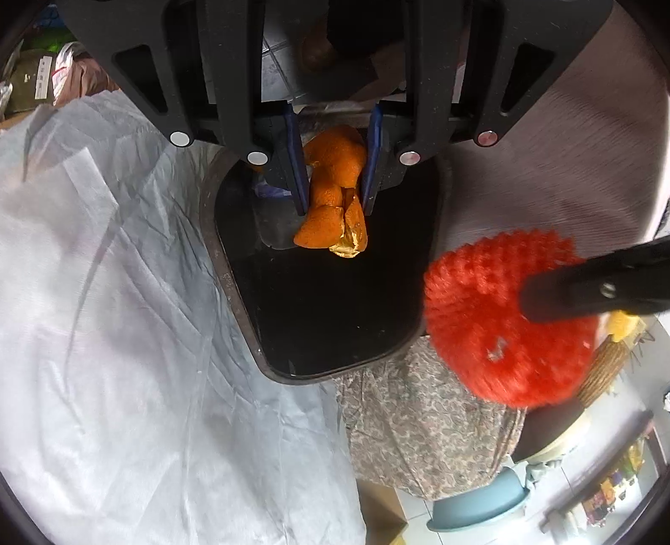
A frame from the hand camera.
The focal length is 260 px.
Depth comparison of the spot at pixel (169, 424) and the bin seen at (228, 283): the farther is the bin seen at (228, 283).
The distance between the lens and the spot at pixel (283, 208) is four hundred ninety-three millimetres.
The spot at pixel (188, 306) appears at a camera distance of two hundred fifteen millimetres.
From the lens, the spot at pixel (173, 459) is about one hundred twenty millimetres away.
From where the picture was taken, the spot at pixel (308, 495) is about two hundred sixty-three millimetres away.
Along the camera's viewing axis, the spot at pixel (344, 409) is seven hundred twenty-nine millimetres out.
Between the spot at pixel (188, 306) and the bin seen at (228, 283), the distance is fifty-eight millimetres.
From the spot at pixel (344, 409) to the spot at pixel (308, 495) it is four hundred eighty-four millimetres.
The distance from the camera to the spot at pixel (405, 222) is two hundred eighty-nine millimetres.
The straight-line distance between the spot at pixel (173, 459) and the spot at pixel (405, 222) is three hundred twenty millimetres.
